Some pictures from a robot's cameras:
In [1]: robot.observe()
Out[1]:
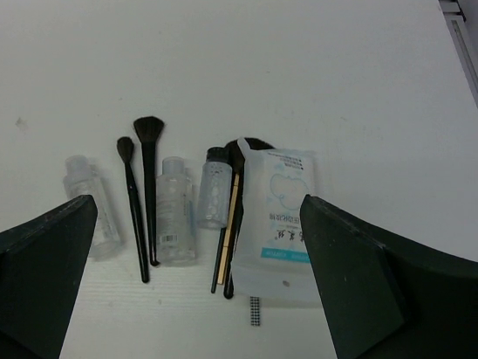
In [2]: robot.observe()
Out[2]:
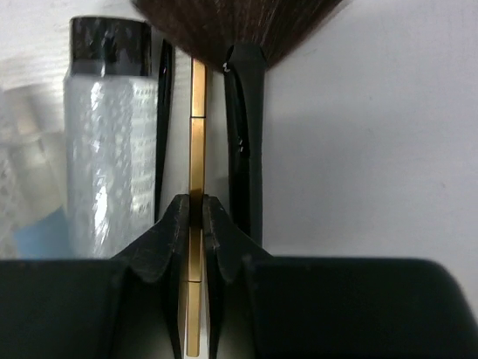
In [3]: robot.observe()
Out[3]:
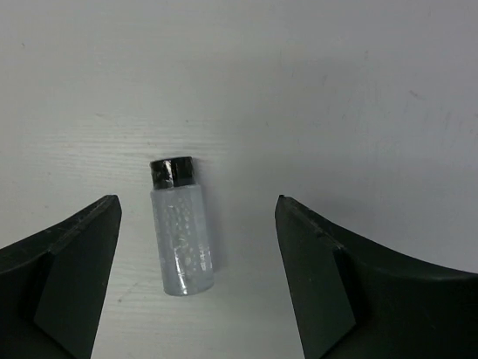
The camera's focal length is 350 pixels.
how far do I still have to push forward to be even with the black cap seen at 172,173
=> 0.060 meters
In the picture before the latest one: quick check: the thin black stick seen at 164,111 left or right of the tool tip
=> left
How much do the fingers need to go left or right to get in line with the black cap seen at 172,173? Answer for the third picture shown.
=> 0.016 meters to the left
